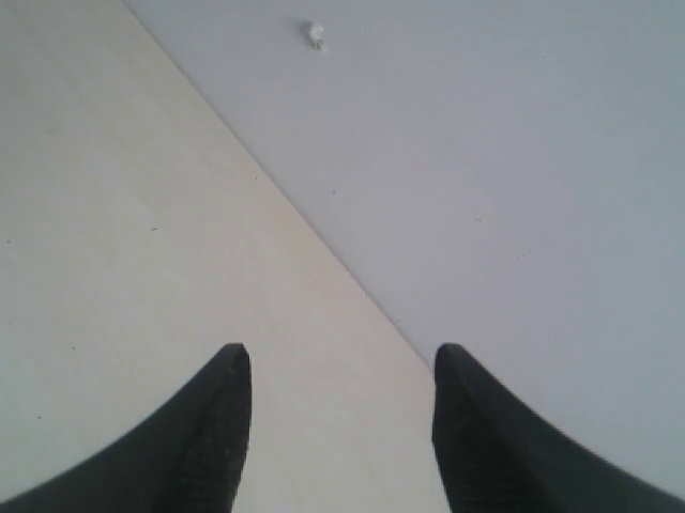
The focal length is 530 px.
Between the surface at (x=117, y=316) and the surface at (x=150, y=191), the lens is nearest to the surface at (x=117, y=316).
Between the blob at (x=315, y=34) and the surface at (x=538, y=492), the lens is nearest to the surface at (x=538, y=492).
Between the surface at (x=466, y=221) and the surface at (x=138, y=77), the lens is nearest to the surface at (x=466, y=221).
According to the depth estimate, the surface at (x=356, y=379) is 15.7 inches from the camera.
